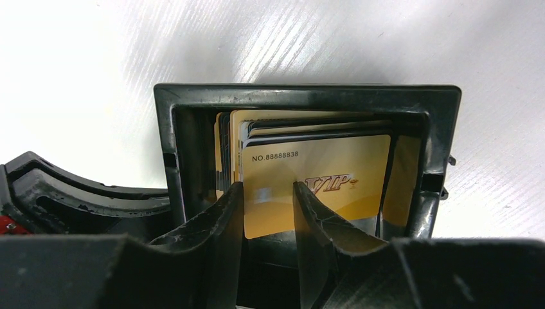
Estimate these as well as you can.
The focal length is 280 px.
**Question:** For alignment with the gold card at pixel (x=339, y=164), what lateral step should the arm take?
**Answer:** The horizontal offset in the image from the tool tip to the gold card at pixel (x=339, y=164) is 3.8 cm right.

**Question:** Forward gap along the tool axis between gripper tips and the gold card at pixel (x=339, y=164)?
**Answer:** The axial distance from the jaws to the gold card at pixel (x=339, y=164) is 0.9 cm.

